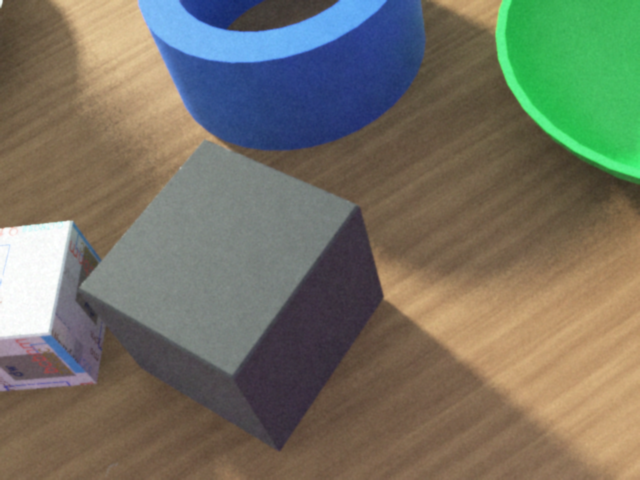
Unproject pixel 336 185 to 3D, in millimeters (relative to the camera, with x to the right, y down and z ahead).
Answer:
(6, -20, 331)

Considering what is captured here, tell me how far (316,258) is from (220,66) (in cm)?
9.6

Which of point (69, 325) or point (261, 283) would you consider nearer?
point (261, 283)

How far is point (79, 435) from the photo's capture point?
0.294 m

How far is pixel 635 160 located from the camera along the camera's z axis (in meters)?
0.303

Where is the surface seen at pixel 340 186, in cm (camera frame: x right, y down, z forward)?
(0.8, -2.0, 33.0)

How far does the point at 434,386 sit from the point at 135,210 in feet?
0.444

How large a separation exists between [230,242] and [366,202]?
0.262ft

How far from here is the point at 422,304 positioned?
297 millimetres

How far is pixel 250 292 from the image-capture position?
0.810 ft

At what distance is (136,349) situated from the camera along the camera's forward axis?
0.919 ft

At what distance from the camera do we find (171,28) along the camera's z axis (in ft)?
1.060

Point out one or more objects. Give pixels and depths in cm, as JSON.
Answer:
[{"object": "box", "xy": [240, 289], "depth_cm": 24.8}]

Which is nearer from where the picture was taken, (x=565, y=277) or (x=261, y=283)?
(x=261, y=283)

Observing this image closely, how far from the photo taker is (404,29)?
0.329 metres

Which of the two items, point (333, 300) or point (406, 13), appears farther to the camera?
point (406, 13)

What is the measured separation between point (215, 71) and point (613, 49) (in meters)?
0.148

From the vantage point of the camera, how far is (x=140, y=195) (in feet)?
1.136
